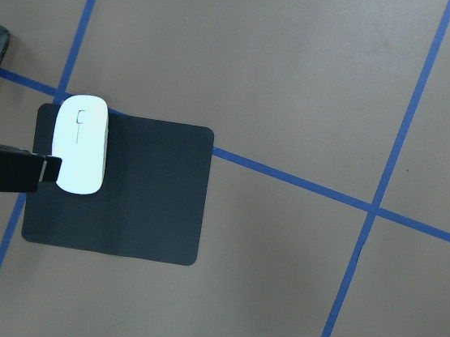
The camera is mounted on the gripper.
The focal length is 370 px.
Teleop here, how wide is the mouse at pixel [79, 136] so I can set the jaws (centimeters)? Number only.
5.9
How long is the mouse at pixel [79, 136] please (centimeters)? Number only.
11.1
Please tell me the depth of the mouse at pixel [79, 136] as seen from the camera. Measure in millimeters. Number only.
419
